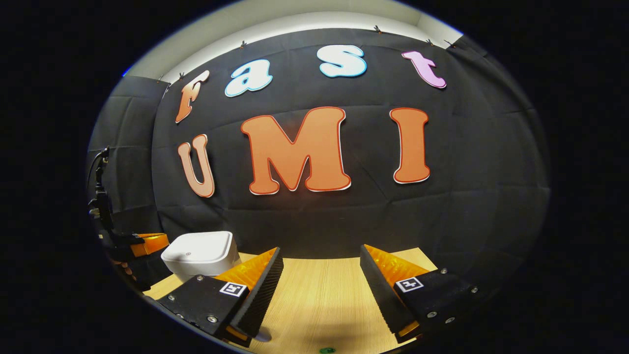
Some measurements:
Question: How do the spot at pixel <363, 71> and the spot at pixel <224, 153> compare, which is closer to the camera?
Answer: the spot at pixel <363, 71>

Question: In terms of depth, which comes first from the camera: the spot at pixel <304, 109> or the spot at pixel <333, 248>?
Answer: the spot at pixel <304, 109>

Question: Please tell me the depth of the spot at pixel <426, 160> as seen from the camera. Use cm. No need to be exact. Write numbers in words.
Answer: forty-seven centimetres

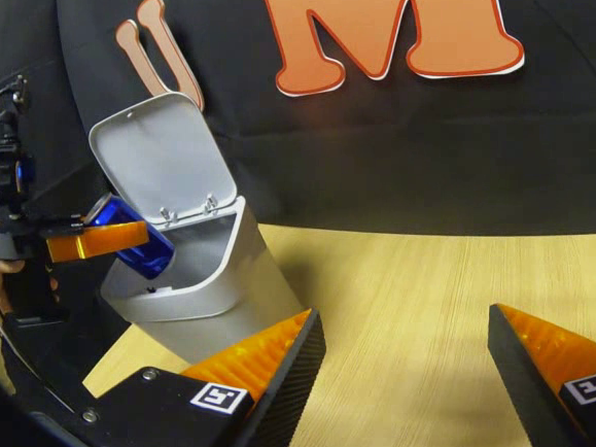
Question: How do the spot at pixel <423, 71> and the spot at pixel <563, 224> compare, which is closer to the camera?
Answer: the spot at pixel <423, 71>

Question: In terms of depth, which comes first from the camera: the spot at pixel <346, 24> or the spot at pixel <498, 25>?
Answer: the spot at pixel <498, 25>

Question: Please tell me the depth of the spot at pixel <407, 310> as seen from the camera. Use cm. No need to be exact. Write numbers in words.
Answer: fifty-two centimetres

